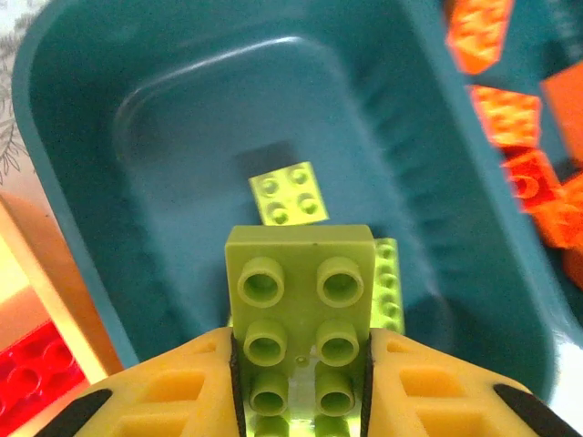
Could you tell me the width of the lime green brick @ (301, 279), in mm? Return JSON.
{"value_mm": 30}
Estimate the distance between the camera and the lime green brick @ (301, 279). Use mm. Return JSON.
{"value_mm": 76}
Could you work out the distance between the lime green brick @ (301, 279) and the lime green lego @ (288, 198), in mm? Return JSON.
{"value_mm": 108}
